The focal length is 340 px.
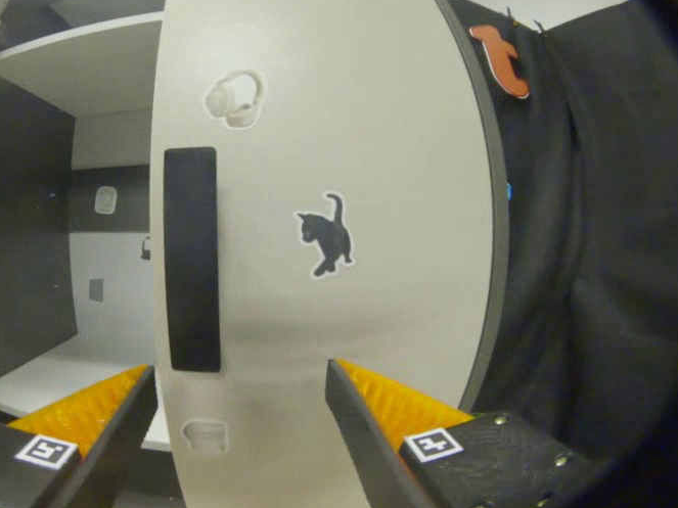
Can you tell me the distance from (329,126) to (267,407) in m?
0.23

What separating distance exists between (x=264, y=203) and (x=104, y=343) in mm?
401

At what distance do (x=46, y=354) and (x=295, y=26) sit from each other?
1.728ft

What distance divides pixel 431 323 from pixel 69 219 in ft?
1.71

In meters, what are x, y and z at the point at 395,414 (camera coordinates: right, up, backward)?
(0.025, -0.066, -0.107)

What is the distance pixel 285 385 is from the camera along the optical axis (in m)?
0.22

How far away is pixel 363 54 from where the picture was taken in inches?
8.14

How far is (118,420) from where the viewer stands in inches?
3.12

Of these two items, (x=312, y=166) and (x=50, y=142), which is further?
(x=50, y=142)

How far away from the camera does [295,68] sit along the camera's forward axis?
7.75 inches

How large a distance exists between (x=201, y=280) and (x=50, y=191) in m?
0.39

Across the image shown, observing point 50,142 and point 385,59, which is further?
point 50,142

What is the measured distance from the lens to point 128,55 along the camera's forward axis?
24.7 cm

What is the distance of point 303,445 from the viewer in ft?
0.76

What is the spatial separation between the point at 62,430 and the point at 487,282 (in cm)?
27.8

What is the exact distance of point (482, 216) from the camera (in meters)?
0.24

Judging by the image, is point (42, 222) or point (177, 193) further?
point (42, 222)

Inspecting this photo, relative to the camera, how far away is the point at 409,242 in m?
0.23

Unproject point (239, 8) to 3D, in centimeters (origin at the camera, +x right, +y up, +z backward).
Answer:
(-5.8, 21.9, -18.0)

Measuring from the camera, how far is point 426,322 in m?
0.24

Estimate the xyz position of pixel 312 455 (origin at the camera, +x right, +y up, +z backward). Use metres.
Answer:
(-0.006, -0.199, -0.237)
